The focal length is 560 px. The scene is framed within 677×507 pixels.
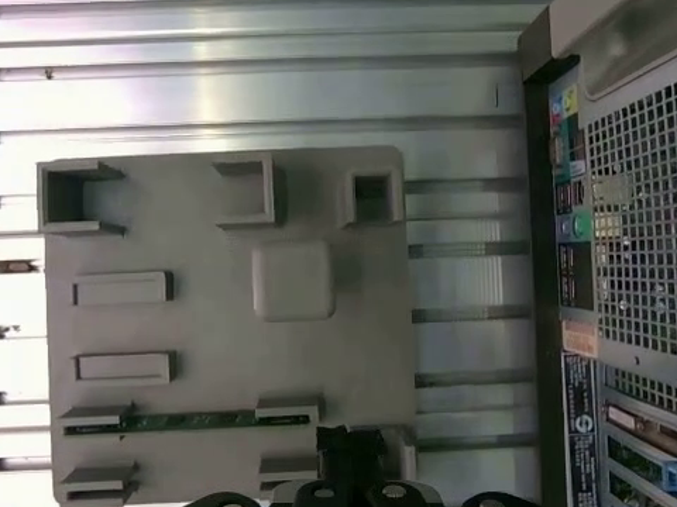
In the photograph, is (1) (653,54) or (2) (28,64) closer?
(1) (653,54)

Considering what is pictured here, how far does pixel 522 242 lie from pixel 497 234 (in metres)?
0.017

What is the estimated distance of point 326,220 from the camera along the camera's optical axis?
33.7 centimetres

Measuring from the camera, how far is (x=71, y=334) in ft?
1.063

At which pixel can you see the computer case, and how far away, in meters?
(655,248), 0.244 meters

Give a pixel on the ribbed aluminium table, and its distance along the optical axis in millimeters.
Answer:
[261, 35], 343 millimeters

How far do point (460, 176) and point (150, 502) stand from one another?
27.1cm

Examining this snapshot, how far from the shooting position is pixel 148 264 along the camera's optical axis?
0.328 meters

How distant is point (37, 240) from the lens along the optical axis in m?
0.332

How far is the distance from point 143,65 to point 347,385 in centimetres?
23.3

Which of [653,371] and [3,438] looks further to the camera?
[3,438]

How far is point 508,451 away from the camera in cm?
35.0

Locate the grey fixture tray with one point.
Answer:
[205,333]

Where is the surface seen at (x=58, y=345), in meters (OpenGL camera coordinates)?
(-0.166, -0.055, -0.323)

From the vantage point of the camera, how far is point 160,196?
0.329 m

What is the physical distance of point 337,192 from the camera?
1.106ft

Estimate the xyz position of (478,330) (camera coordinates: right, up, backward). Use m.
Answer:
(0.086, -0.047, -0.349)

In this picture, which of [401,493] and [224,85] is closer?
[401,493]

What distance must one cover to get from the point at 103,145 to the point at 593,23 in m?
0.276

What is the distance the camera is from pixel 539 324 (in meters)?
0.333
